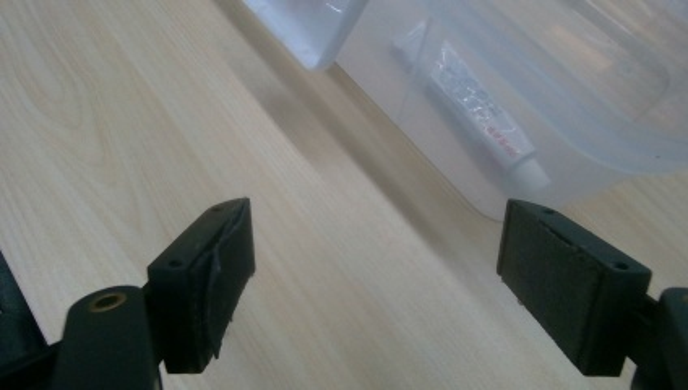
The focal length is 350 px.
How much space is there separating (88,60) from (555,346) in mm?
320

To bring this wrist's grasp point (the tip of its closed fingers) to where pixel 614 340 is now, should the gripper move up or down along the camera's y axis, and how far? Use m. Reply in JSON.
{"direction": "down", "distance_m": 0.022}

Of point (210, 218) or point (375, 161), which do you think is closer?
point (210, 218)

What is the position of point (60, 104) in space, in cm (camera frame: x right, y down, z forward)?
(-17.2, -5.5, 21.4)

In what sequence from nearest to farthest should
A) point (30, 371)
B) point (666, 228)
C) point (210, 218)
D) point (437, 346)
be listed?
point (30, 371), point (210, 218), point (437, 346), point (666, 228)

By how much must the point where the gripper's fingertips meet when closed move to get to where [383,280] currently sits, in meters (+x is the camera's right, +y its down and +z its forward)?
(0.013, 0.039, 0.074)

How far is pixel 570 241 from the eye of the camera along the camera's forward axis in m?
0.075

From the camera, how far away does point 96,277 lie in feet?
0.597

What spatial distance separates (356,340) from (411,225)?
0.067 m

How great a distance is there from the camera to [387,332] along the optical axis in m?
0.179

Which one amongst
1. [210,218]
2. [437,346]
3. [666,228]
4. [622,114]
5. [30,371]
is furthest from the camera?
[622,114]

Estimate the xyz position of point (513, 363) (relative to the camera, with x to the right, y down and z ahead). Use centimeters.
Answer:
(8.5, 8.4, 17.6)

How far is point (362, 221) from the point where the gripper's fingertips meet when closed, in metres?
0.085

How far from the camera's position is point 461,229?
7.74 inches

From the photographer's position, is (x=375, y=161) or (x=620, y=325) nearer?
(x=620, y=325)

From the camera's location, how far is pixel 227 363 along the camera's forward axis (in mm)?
172

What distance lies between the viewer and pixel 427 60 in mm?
216

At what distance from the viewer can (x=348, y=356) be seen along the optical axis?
0.572 ft

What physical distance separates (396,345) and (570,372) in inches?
3.46

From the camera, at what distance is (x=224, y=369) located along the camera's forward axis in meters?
0.171

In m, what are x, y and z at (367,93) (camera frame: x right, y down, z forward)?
(0.015, -0.064, 0.222)

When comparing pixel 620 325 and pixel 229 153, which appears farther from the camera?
pixel 229 153

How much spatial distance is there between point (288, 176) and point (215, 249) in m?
0.132

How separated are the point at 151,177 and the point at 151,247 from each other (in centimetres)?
4.1

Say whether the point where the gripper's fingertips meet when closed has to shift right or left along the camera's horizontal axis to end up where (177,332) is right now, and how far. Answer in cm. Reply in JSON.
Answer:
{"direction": "left", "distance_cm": 4.1}

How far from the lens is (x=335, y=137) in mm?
212

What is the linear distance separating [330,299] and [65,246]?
144 mm
